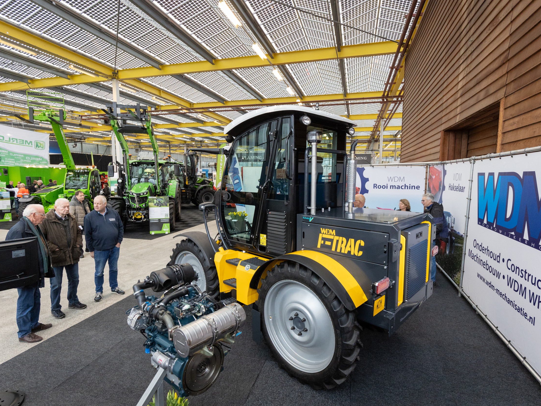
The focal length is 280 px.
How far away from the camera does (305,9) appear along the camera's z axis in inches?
224

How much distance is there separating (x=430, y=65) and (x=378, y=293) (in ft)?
19.8

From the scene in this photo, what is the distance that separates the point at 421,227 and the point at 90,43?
8.81m

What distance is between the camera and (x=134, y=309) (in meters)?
2.37

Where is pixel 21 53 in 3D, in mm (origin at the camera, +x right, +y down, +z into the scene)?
(-6928, -4155, 7903)

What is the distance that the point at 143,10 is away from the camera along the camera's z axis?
563cm

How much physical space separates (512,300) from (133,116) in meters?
9.15

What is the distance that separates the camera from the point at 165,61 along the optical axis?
8.48 meters

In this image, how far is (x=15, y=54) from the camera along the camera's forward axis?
796 centimetres

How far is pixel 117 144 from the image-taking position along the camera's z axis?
1017cm

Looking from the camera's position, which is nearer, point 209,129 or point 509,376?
point 509,376

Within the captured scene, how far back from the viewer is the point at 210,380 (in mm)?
2147

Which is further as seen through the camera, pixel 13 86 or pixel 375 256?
pixel 13 86

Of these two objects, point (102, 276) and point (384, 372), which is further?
point (102, 276)

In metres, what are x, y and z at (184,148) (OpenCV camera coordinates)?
(-9.13, -5.79, 29.85)

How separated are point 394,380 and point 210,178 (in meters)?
24.3

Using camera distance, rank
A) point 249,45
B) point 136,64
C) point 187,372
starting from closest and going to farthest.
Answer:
point 187,372 → point 249,45 → point 136,64

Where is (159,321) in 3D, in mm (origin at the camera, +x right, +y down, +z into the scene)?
(-873, 931, 2214)

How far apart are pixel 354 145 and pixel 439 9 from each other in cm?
476

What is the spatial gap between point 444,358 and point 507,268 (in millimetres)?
1170

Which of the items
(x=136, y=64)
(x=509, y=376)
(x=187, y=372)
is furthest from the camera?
(x=136, y=64)

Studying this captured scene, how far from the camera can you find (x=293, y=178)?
260 cm

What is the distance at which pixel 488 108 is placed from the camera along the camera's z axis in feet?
12.9
